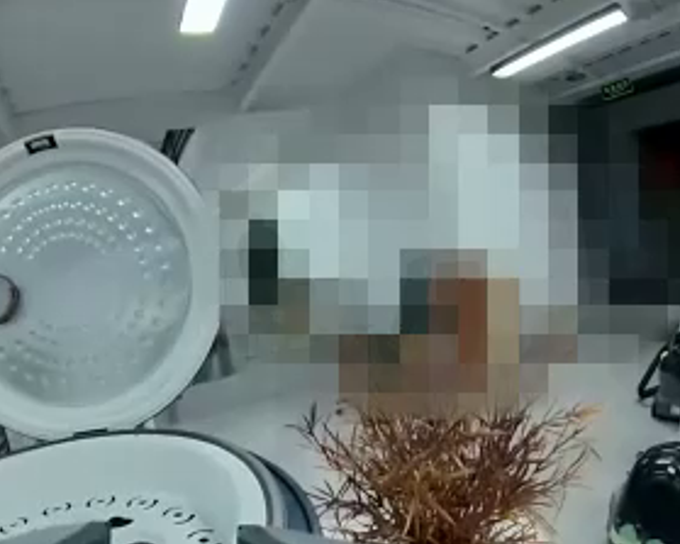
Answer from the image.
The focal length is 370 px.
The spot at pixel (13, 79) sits 1.82 metres from the camera.
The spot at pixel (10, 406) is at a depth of 0.20 metres.
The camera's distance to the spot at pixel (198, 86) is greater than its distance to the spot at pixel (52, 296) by 2.76 metres.
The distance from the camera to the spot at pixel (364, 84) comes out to 3.76 metres.
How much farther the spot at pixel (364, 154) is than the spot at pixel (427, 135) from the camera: 0.52 metres.
